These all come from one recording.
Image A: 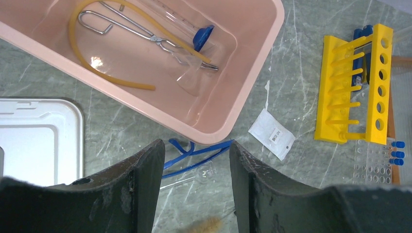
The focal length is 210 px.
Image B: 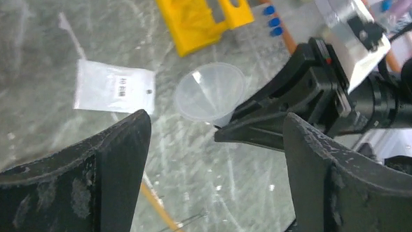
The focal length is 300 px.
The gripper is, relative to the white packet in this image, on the right.
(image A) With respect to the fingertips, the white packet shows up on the right side of the frame.
